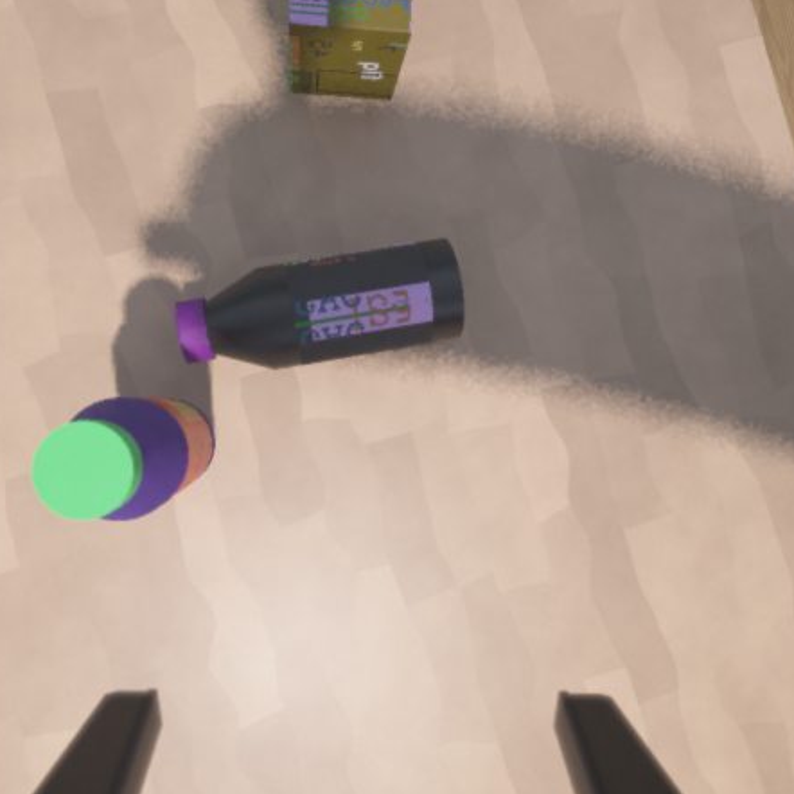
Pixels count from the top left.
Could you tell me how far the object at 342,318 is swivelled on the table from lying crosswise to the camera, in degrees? About 10°
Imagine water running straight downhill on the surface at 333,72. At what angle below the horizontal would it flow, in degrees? About 90°
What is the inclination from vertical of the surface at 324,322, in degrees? About 69°
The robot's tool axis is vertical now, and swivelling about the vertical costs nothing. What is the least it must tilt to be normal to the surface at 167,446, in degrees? About 72°
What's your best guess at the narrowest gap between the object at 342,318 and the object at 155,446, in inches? About 0.7 inches
